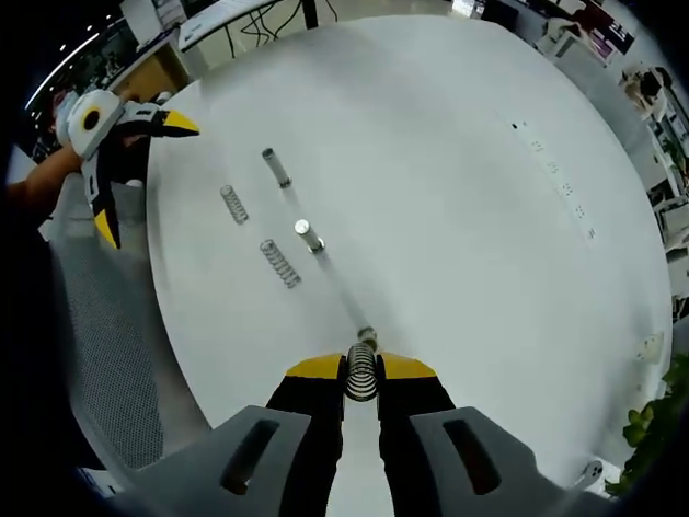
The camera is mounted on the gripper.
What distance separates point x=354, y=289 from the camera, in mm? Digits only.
218
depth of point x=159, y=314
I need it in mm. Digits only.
247
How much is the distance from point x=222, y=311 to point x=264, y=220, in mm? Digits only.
109
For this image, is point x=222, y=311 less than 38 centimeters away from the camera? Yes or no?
yes
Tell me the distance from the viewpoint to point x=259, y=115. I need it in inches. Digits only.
11.1
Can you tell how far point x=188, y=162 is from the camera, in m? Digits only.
0.274
